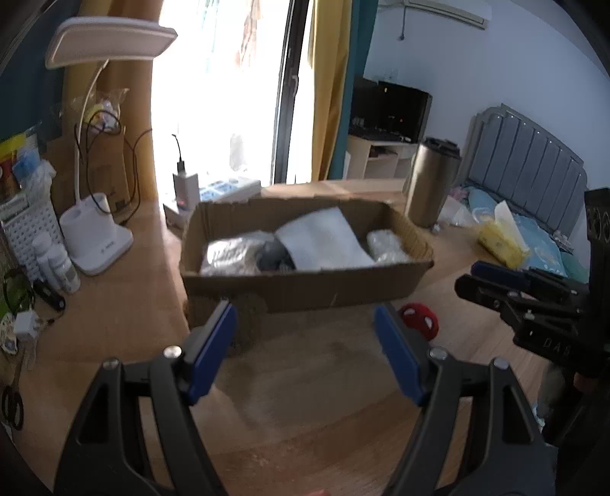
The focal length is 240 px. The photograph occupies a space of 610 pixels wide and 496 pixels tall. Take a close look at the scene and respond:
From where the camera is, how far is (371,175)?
146.7 centimetres

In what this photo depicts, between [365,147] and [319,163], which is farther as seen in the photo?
[365,147]

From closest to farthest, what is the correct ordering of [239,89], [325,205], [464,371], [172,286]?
[464,371] → [172,286] → [325,205] → [239,89]

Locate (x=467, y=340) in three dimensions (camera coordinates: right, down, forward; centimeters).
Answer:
(19.8, 11.3, 21.4)

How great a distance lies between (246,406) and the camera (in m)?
0.153

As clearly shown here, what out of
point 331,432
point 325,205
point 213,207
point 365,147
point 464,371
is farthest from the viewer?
point 365,147

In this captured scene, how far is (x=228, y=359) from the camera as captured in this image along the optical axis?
0.185 metres

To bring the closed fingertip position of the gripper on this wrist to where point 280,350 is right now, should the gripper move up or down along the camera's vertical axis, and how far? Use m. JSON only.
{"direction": "down", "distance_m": 0.061}

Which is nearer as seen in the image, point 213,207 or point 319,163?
point 213,207

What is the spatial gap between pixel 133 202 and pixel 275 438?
459 mm

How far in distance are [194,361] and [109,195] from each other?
0.409 m

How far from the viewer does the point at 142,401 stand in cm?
13.1

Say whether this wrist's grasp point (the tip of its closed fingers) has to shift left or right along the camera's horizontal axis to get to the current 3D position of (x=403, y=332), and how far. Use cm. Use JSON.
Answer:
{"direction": "right", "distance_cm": 4.2}

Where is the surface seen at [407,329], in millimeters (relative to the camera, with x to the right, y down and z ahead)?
(45, 35, 89)

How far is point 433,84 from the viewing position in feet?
4.634

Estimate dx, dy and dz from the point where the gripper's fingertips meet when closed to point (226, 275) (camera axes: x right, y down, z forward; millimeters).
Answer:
(-60, -12, 47)

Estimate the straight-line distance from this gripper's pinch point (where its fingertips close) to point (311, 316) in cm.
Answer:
11.2

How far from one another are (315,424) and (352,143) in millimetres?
1298

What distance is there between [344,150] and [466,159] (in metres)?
1.321

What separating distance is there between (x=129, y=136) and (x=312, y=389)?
541 millimetres

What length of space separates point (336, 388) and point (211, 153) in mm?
1237

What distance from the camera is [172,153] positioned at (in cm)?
99.1

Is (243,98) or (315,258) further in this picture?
(243,98)

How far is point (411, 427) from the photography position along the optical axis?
0.141 m

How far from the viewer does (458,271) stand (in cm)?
31.6

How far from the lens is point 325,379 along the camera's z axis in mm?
181

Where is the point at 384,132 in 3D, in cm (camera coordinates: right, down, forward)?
(60.6, -84.6, 151.0)
